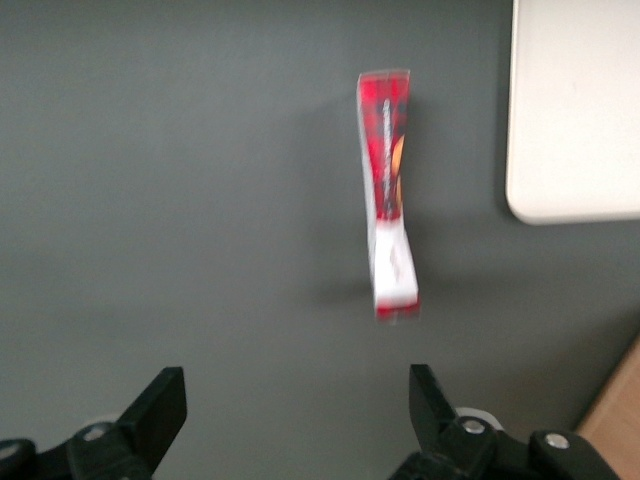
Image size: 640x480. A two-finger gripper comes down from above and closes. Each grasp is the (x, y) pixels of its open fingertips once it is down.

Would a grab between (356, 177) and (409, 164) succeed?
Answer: Yes

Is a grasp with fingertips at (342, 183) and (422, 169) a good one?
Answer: Yes

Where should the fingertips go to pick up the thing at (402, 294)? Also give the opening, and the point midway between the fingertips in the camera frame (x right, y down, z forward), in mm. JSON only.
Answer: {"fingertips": [[358, 207], [410, 202]], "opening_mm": 47, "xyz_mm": [56, -37, 354]}

